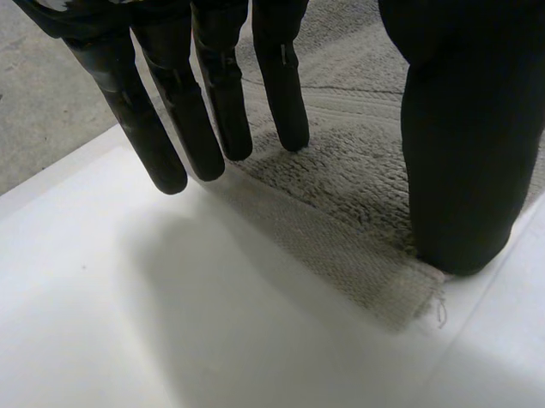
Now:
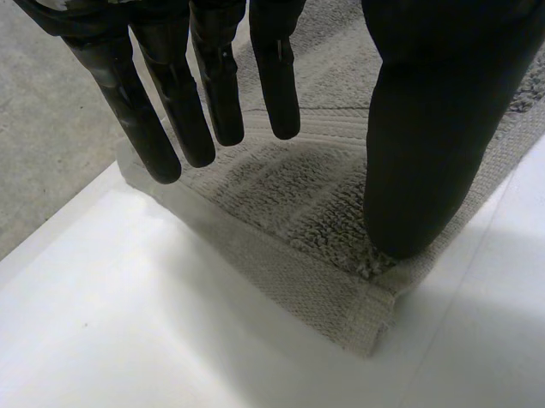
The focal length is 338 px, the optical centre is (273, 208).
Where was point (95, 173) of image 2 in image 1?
[100, 130]
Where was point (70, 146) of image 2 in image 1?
[79, 97]
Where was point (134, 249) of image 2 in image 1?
[141, 201]
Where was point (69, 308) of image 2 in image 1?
[65, 250]
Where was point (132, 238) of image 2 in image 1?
[139, 191]
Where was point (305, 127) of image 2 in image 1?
[338, 105]
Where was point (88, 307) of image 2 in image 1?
[87, 251]
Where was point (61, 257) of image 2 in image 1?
[58, 203]
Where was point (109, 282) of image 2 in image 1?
[111, 230]
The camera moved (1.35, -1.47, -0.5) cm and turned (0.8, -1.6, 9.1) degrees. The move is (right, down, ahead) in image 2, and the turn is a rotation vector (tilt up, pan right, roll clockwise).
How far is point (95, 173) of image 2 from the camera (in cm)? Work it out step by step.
Match in image 1: (100, 130)
Lens distortion: small
With the camera's turn undone = (100, 130) rotated by (-0.8, 1.6, -9.1) degrees = (103, 163)
Disparity in y = 163 − 173 = -10 px
Pixels from centre = 163 − 208 = -45 px
Depth = (focal length × move down − pixels from centre × move ahead) / disparity = (338 × (-1.47) − (-45) × (-0.5)) / (-10) = (-496.86 − 22.5) / (-10) = -519.36 / (-10) = 51.9 cm
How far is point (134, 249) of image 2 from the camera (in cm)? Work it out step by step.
Match in image 1: (141, 201)
Lens distortion: small
With the camera's turn undone = (141, 201) rotated by (-0.8, 1.6, -9.1) degrees = (153, 226)
Disparity in y = 226 − 249 = -23 px
Pixels from centre = 226 − 208 = 18 px
Depth = (focal length × move down − pixels from centre × move ahead) / disparity = (338 × (-1.47) − 18 × (-0.5)) / (-23) = (-496.86 − (-9)) / (-23) = -487.86 / (-23) = 21.2 cm
